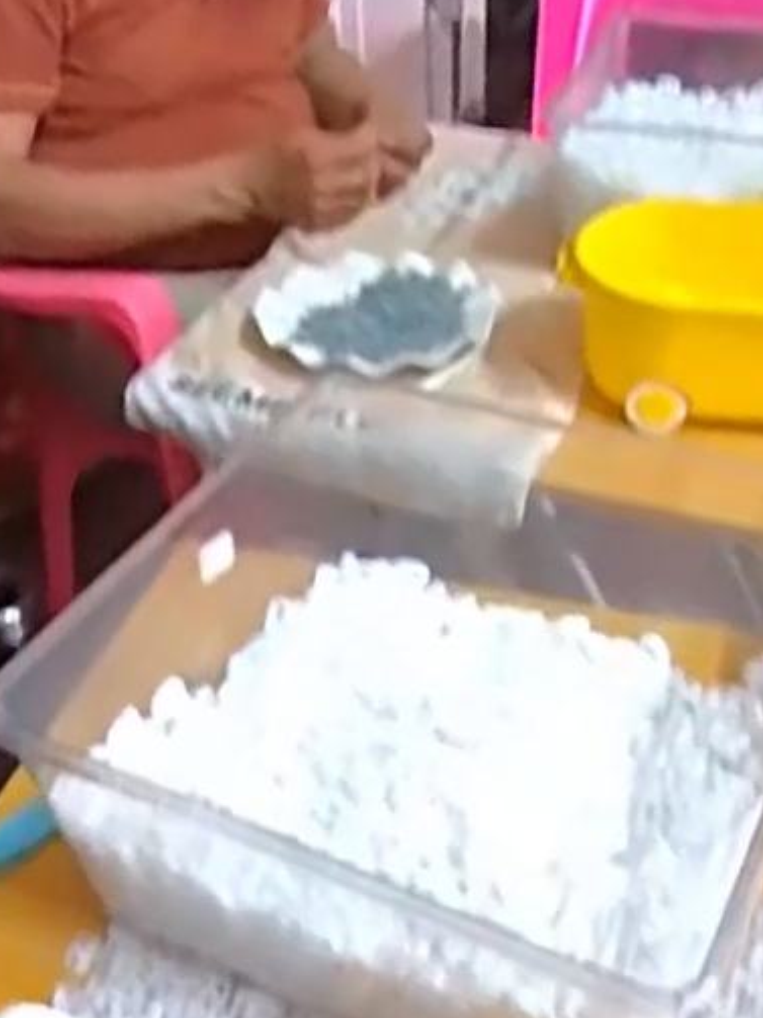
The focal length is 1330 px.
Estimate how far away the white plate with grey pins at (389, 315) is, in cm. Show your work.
Edges: (250, 313), (494, 320)
True span ~ 19.3 cm
Apparent span = sqrt((494 - 250)**2 + (320 - 313)**2) = 244 px
Depth = focal length * true span / apparent span = 1330 * 19.3 / 244 = 105.2 cm
